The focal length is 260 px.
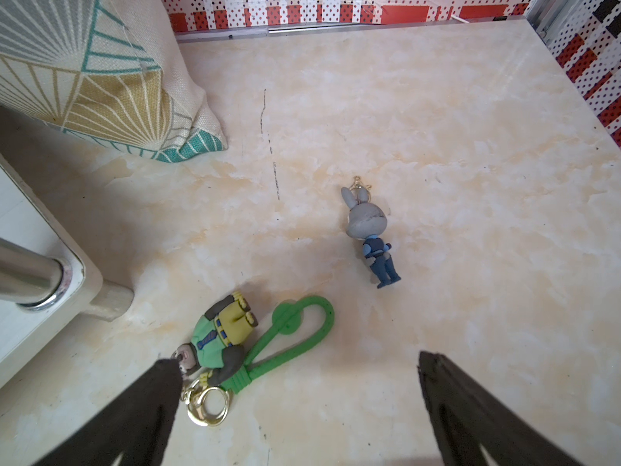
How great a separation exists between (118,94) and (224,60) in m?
0.187

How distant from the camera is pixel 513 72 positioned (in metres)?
0.332

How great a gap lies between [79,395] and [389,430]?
0.721 ft

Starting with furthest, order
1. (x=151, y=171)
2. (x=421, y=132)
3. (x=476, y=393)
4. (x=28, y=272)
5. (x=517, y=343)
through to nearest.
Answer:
(x=421, y=132), (x=151, y=171), (x=517, y=343), (x=28, y=272), (x=476, y=393)

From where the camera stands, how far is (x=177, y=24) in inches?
15.46

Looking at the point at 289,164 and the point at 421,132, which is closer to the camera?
the point at 289,164

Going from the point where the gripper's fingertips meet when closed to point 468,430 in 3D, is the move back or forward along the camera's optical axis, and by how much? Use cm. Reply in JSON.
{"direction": "back", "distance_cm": 2.1}

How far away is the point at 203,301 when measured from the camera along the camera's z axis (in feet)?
0.691

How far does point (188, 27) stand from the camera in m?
0.396

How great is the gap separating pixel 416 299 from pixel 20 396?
0.994 ft

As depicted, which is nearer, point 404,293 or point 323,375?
point 323,375

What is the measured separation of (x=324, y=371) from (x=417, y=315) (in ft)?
0.273

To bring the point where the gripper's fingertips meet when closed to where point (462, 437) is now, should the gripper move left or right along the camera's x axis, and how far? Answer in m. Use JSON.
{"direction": "right", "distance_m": 0.050}

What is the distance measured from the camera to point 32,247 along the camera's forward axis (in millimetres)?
157

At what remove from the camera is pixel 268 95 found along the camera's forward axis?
12.28 inches

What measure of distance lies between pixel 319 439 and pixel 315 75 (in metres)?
0.348

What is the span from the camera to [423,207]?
0.250 m

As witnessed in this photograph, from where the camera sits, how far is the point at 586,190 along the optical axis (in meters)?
0.261

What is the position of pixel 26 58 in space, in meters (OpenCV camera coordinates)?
(-0.181, -0.103, 0.155)

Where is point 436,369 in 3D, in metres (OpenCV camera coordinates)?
(0.042, 0.042, 0.089)

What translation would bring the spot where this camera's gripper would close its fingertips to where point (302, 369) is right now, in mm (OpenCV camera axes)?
(-2, 44, 97)

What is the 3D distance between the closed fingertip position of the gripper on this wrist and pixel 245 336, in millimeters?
101

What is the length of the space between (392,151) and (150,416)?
27.6 centimetres

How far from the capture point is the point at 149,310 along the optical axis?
0.207 m

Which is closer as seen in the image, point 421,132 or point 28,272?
point 28,272

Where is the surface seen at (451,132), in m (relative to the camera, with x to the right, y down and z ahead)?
(0.152, -0.102, 0.290)

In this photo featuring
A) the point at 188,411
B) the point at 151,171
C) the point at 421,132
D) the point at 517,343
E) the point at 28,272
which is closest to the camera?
the point at 28,272
